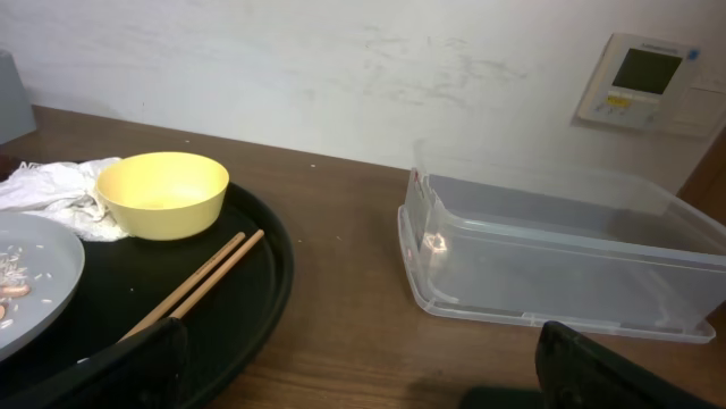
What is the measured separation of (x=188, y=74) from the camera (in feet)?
1.853

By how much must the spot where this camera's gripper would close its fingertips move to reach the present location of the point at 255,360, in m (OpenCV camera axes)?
(-0.076, 0.081, 0.175)

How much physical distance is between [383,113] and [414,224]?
0.263 metres

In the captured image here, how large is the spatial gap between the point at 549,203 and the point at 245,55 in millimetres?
485

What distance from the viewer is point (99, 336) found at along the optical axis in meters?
0.261

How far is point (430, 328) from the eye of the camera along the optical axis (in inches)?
12.86

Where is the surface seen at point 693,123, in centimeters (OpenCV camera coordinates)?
(52.9, -12.6, 57.7)

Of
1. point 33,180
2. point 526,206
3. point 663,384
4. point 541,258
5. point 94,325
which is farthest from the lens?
point 526,206

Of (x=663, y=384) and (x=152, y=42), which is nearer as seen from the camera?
(x=663, y=384)

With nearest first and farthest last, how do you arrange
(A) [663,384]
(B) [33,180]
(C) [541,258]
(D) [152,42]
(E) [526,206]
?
(A) [663,384] < (C) [541,258] < (B) [33,180] < (E) [526,206] < (D) [152,42]

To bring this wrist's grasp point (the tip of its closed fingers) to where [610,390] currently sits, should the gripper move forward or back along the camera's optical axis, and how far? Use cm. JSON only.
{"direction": "back", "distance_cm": 2.7}

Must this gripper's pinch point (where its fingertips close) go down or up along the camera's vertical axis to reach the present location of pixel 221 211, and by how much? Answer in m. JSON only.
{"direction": "up", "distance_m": 0.025}

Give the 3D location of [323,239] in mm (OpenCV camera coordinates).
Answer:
(-40, 41, 416)

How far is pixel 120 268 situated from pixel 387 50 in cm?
43.7

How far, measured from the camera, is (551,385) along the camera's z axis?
0.087m

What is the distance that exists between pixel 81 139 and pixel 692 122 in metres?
0.925

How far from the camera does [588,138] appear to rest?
0.597 m

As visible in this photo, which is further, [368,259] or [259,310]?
[368,259]

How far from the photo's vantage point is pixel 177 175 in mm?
415

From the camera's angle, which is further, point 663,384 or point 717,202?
point 717,202

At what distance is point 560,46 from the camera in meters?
0.530

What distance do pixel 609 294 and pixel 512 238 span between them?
0.436 ft

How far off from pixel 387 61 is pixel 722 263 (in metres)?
0.443

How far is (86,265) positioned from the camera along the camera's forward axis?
1.041 ft

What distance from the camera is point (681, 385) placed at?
32.0 cm

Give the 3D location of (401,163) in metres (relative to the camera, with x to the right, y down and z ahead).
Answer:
(0.070, -0.068, 0.627)

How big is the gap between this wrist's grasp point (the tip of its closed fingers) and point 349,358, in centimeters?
20.9
